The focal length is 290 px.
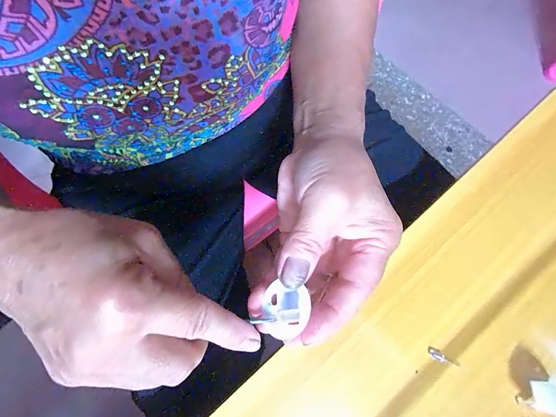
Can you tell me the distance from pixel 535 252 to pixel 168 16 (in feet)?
1.021

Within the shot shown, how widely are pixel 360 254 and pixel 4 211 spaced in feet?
0.591

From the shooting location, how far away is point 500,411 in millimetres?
208

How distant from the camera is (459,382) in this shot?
0.211 meters

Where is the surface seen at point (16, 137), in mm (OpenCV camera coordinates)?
(-149, -41, 166)

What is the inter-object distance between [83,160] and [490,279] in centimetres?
35.6

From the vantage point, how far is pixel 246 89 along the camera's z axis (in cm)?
18.8

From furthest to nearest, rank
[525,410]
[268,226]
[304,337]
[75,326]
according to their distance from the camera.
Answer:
[268,226], [525,410], [304,337], [75,326]

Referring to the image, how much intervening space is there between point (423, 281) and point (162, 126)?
8.89 inches

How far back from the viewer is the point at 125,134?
18.1 centimetres

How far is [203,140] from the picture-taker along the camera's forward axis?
0.259 metres

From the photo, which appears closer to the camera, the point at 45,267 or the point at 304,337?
the point at 45,267

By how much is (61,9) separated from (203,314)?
0.155 m

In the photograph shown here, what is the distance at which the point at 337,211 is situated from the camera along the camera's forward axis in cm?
15.3

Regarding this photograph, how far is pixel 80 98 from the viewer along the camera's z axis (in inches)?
6.20

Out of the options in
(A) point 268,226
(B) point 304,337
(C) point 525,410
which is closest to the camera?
(B) point 304,337

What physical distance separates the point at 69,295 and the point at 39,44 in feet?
0.383

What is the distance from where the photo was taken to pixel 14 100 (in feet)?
0.483

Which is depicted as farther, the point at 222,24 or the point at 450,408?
the point at 450,408

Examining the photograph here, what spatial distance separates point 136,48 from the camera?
151mm

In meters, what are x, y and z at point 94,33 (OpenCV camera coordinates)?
(-0.089, -0.085, 0.141)

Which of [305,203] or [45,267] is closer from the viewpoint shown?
[45,267]

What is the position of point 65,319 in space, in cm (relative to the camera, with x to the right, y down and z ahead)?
(-8.7, 4.6, 11.9)
